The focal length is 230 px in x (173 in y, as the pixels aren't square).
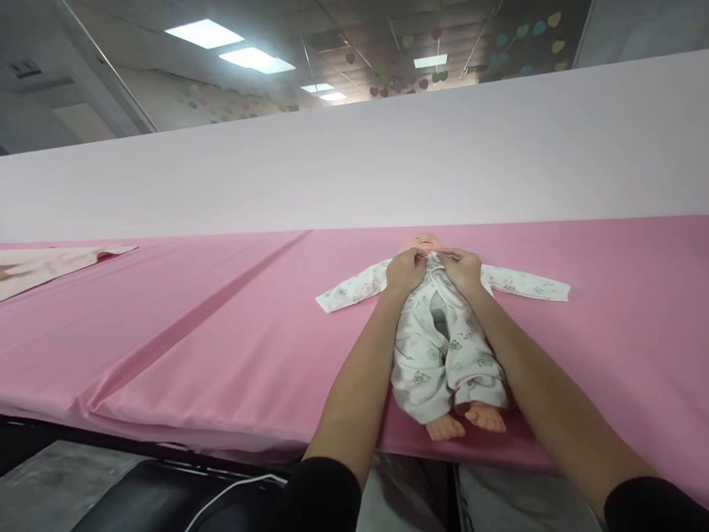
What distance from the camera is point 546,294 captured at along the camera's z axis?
15.45 inches

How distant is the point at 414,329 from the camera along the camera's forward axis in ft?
1.042

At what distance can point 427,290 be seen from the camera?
372 mm

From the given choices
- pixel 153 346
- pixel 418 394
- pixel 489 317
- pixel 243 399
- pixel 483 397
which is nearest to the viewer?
pixel 483 397

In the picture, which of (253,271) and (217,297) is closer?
(217,297)

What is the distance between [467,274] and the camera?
1.137 ft

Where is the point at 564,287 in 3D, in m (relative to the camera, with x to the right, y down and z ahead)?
(0.415, 0.057, 0.395)

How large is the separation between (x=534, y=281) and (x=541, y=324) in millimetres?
112

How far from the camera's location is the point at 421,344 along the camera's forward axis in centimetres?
30.0

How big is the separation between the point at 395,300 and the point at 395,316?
0.105 ft

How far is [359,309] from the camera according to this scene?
18.73 inches

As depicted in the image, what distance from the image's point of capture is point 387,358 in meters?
0.297

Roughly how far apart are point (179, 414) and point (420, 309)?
1.264ft

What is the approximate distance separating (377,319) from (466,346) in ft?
0.417

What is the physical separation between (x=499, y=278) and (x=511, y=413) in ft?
0.946

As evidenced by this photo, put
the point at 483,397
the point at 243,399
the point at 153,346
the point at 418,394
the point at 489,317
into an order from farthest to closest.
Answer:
the point at 153,346, the point at 243,399, the point at 489,317, the point at 418,394, the point at 483,397

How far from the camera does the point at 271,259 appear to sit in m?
0.744

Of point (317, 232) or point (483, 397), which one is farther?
point (317, 232)

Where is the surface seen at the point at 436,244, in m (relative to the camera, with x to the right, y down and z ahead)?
(0.181, -0.062, 0.489)

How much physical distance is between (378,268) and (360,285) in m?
0.060

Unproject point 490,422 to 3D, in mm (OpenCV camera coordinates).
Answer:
(132, 202, 205)

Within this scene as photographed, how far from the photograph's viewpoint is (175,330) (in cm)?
50.7
